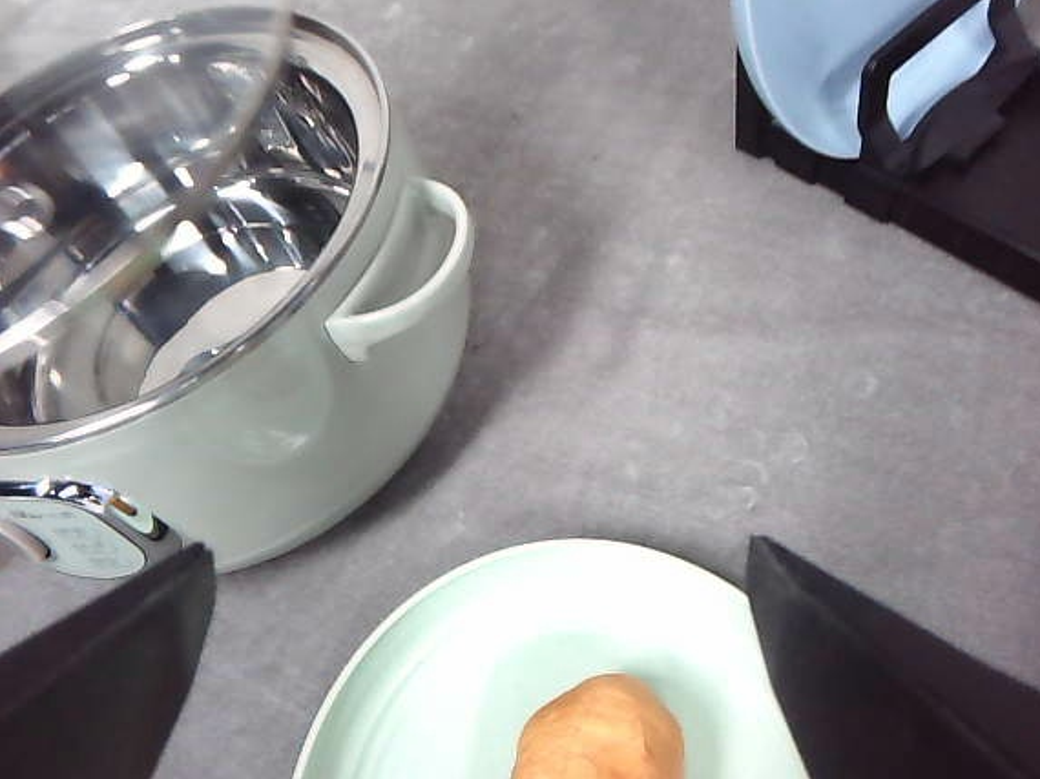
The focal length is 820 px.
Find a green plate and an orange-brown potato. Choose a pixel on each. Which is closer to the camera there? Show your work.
Green plate: pixel (427, 703), depth ~ 32.0 cm
Orange-brown potato: pixel (595, 748), depth ~ 25.1 cm
Depths: 25.1 < 32.0
Closer to the camera: orange-brown potato
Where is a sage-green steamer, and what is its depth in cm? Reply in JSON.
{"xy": [303, 411], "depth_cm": 29.9}
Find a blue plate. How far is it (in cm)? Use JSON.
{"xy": [829, 26], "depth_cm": 38.0}
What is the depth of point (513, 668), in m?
0.321
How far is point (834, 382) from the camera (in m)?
0.361
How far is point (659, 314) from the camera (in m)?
0.402
